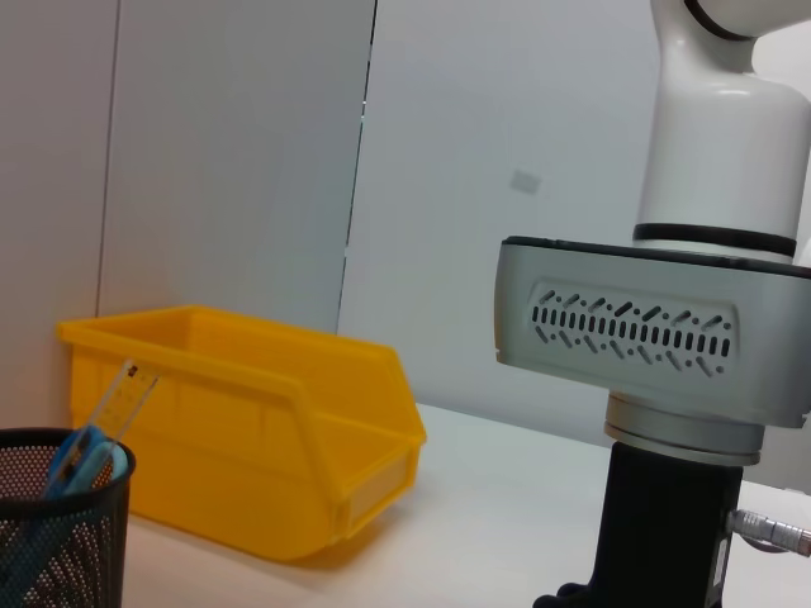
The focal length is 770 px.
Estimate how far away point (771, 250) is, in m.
0.277
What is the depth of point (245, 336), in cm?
60.4
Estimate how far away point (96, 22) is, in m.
0.492
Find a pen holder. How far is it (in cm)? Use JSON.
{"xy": [63, 544], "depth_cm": 30.1}
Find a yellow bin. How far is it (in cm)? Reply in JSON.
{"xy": [276, 436], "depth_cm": 45.3}
